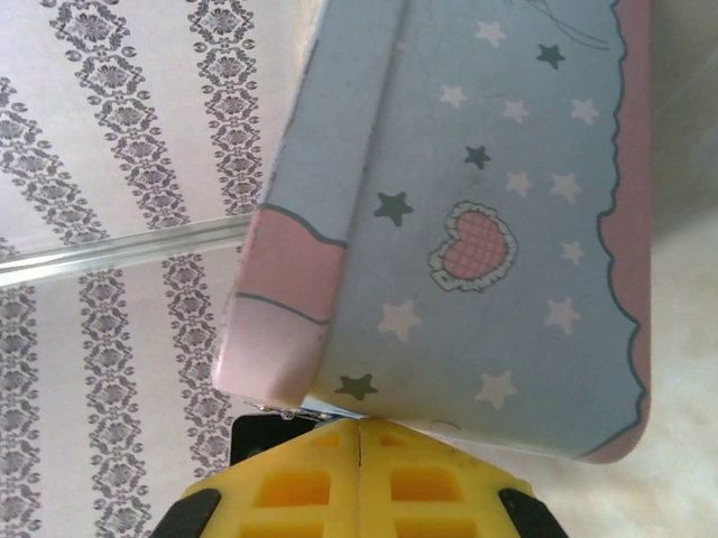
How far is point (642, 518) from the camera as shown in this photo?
15.7 cm

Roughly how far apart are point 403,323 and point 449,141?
0.036 m

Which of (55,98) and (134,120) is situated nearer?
(55,98)

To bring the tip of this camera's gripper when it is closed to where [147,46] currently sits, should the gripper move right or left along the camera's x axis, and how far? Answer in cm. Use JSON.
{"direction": "left", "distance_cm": 23.8}

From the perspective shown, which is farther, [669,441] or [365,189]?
[669,441]

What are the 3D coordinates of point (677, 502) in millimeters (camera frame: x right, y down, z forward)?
(103, 74, 142)

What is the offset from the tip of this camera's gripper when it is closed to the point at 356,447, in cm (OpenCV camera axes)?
(-0.1, -0.5, -1.7)

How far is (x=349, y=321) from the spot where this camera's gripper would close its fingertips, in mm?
32

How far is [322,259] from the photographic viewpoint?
7.6 centimetres

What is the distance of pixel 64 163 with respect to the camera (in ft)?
1.937

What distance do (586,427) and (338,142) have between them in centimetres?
7.0

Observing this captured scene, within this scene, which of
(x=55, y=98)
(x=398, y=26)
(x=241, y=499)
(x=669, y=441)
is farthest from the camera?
(x=55, y=98)

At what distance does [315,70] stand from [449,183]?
0.033 m

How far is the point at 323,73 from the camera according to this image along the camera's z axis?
0.272 feet

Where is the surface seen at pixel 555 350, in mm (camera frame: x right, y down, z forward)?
(37, 14, 83)

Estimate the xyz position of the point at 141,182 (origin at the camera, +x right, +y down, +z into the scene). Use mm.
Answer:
(-330, -139, 666)

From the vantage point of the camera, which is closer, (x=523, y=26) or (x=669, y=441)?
(x=523, y=26)

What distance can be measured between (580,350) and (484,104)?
0.052 metres

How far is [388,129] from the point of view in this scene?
0.083 m

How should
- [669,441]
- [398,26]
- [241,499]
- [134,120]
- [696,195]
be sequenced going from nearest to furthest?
[241,499] → [398,26] → [696,195] → [669,441] → [134,120]

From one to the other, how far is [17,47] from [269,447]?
1.652ft

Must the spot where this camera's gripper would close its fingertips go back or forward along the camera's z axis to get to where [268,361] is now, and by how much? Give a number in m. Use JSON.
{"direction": "back", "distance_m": 0.017}

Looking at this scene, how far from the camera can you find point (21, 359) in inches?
26.63

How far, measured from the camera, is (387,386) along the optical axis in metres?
0.080

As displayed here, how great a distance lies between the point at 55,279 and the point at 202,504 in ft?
2.753

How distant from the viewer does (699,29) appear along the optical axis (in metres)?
0.107

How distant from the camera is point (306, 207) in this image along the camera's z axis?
77 millimetres
